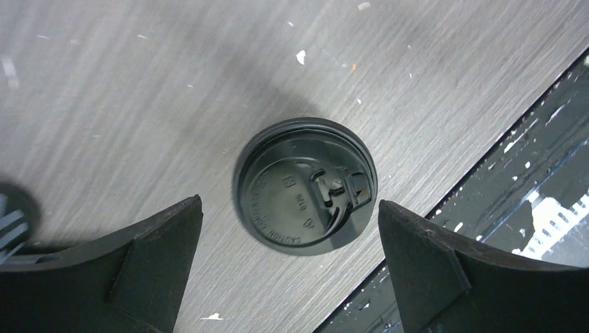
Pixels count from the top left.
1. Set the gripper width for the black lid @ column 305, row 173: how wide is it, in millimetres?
Approximately 84 millimetres
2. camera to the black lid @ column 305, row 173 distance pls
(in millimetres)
Approximately 170 millimetres
